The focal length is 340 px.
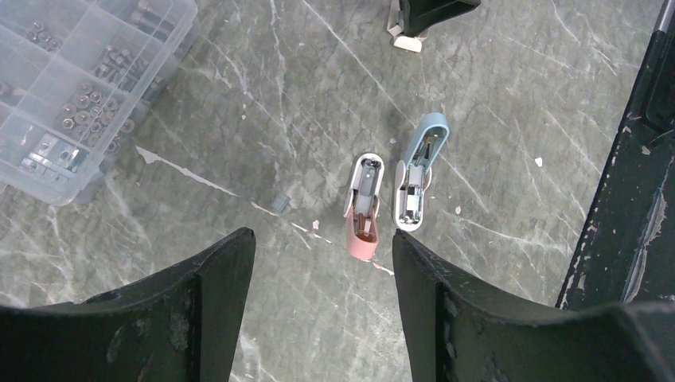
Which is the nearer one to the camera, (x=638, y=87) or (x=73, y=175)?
(x=73, y=175)

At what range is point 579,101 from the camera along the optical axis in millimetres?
376

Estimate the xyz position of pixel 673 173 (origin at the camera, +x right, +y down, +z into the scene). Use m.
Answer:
(0.372, -0.022, 0.376)

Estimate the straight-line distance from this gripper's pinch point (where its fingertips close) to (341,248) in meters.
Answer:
0.177

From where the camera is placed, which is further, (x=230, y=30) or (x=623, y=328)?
(x=230, y=30)

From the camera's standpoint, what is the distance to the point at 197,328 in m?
0.088

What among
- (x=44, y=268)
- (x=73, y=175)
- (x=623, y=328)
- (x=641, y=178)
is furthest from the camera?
(x=641, y=178)

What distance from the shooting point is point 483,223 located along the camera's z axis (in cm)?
34.5

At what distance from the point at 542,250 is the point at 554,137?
12.2 cm

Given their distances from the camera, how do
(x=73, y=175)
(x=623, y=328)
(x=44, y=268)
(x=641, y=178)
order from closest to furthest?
(x=623, y=328)
(x=73, y=175)
(x=44, y=268)
(x=641, y=178)

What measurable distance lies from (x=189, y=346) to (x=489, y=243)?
12.66 inches

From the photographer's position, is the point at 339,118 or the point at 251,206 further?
the point at 339,118

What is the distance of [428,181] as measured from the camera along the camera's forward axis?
33.7 centimetres

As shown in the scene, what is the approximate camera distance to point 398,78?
1.147ft

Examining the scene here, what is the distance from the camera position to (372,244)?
25.6 cm

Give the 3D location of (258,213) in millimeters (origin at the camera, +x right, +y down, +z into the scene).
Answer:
(-72, 19, 316)

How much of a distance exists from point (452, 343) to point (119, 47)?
324mm

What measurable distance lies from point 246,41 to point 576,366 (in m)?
0.356

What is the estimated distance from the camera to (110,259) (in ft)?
0.967

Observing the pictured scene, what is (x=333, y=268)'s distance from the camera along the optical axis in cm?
32.0

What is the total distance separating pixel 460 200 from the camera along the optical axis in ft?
1.129

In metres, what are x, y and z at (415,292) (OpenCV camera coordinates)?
(0.024, 0.030, 0.104)

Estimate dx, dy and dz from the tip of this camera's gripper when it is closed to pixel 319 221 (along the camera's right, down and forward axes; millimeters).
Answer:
(-10, 9, 174)

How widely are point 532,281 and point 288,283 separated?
24.5 centimetres

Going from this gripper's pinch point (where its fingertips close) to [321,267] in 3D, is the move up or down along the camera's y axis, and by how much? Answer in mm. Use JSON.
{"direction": "down", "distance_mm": 52}

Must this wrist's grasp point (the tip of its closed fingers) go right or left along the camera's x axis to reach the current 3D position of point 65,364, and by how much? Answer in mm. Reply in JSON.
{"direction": "left", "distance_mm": 34}

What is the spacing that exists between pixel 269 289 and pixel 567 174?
32.9 centimetres
